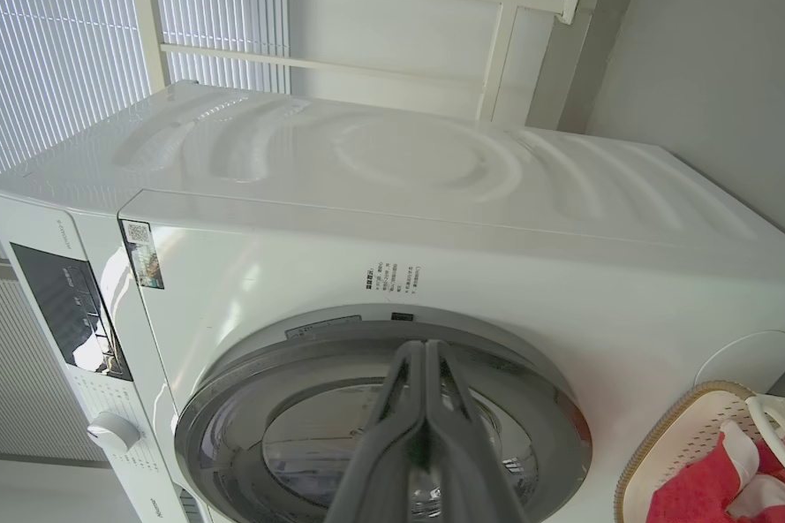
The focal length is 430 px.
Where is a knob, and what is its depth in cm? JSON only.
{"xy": [111, 431], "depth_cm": 52.1}
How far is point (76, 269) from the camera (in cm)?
40.1
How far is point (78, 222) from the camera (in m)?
0.368
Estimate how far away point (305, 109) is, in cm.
67.0
